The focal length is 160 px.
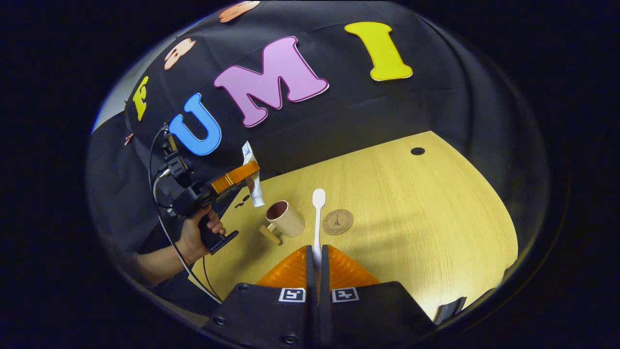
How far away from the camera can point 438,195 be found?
290 mm

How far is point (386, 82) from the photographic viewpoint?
397 mm

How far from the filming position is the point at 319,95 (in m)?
0.468

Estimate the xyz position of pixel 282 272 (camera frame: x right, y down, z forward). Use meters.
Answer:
(-0.020, 0.074, 0.090)

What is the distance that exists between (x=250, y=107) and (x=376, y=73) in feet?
1.575

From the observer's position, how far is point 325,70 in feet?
1.292

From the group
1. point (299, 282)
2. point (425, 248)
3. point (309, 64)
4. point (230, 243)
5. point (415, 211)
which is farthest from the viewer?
point (230, 243)

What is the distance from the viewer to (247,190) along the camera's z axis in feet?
2.985

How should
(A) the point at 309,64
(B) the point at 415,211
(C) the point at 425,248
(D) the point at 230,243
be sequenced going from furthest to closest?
(D) the point at 230,243, (A) the point at 309,64, (B) the point at 415,211, (C) the point at 425,248

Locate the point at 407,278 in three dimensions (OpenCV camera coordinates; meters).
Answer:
(0.179, 0.208, 0.188)

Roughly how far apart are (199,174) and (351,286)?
99.1 centimetres

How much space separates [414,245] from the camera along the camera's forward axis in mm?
237

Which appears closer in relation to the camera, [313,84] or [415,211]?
[415,211]

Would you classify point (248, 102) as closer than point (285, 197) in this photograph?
Yes

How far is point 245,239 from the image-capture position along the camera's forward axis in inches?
20.43

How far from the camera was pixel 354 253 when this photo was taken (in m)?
0.299

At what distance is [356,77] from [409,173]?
0.397m

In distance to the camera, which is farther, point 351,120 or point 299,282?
point 351,120

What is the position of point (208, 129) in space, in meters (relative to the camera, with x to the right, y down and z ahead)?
(-0.464, -0.258, 0.556)

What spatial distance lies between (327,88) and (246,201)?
2.399 feet

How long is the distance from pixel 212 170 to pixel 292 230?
25.29 inches

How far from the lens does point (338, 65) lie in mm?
376

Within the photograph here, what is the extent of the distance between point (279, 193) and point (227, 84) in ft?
1.892
